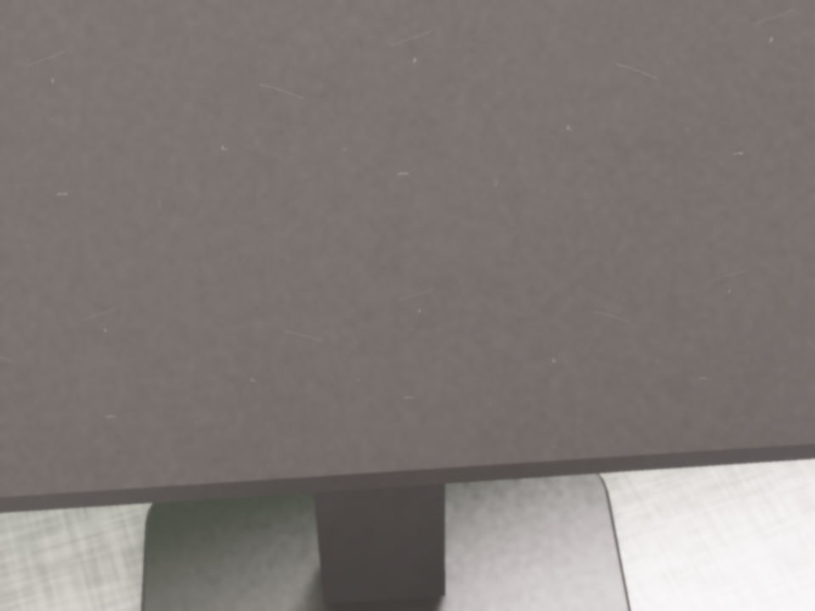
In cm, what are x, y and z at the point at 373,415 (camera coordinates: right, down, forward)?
(-1.3, 4.3, 66.0)

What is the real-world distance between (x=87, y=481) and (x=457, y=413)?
150 millimetres

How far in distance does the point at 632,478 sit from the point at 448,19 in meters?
0.356

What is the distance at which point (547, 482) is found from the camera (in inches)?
31.98

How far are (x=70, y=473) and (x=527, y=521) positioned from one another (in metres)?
0.228

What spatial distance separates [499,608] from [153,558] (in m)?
0.161

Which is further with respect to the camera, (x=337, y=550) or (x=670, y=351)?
(x=337, y=550)

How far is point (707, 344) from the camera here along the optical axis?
2.114ft

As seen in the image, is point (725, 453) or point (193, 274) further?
point (725, 453)

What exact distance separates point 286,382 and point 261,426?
0.089ft

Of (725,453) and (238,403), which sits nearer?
(238,403)

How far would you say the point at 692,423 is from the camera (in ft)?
2.223

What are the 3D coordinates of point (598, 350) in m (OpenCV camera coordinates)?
(0.072, 0.017, 0.643)

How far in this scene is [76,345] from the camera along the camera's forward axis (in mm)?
621

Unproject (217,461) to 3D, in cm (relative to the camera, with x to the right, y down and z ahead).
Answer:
(-7.5, 6.2, 67.4)

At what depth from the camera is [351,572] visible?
75.0 cm

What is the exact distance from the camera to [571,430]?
675 mm

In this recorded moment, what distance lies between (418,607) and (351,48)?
1.037 ft

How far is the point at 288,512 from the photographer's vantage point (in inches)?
31.59

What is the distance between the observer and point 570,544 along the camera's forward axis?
0.787 metres

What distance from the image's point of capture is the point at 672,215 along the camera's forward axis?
0.595 m

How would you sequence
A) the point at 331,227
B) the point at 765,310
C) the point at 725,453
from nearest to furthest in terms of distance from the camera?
1. the point at 331,227
2. the point at 765,310
3. the point at 725,453

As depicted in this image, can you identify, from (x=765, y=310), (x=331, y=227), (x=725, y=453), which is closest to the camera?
(x=331, y=227)
